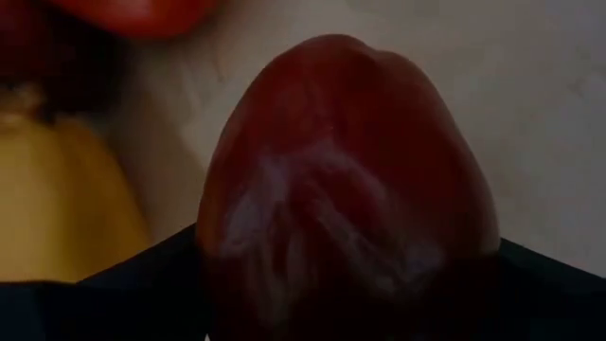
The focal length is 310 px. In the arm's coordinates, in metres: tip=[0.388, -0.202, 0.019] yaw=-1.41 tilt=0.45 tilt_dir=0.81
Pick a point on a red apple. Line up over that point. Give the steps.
Red apple: at (347, 231)
Going straight down, the gripper lands at: (333, 226)
Offset right in the picture ≈ 0.013 m
Offset up in the picture ≈ 0.008 m
Picture right, in the arm's axes = (cos(yaw), sin(yaw)) = (cos(-1.41), sin(-1.41)) = (0.160, -0.987)
Picture up, in the arm's axes = (-sin(yaw), cos(yaw)) = (0.987, 0.160)
Move = offset right · picture right + offset up · picture up = 0.013 · (0.160, -0.987) + 0.008 · (0.987, 0.160) = (0.010, -0.012) m
Goal = tip + move = (0.388, -0.202) + (0.010, -0.012) = (0.398, -0.214) m
Distance to move = √(0.010² + (-0.012)²) = 0.016 m
Already lined up (within 0.02 m)? 0.016 < 0.02, so yes
